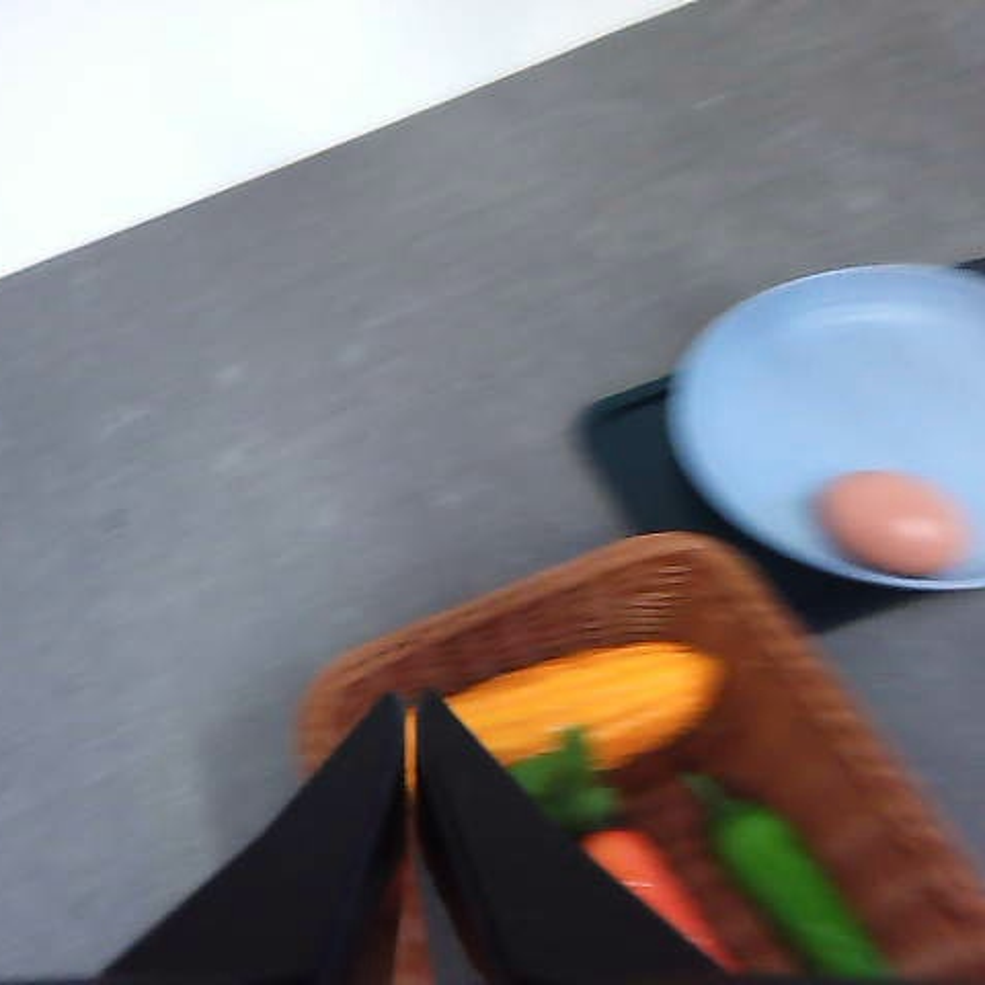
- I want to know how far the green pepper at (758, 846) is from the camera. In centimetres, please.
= 33.8
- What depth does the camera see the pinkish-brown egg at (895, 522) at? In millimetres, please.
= 418
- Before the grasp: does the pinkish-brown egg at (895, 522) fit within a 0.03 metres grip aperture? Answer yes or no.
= No.
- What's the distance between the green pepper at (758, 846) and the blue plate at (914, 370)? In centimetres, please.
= 29.4
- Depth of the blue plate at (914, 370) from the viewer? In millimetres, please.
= 506
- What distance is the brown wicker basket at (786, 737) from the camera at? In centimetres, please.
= 36.5
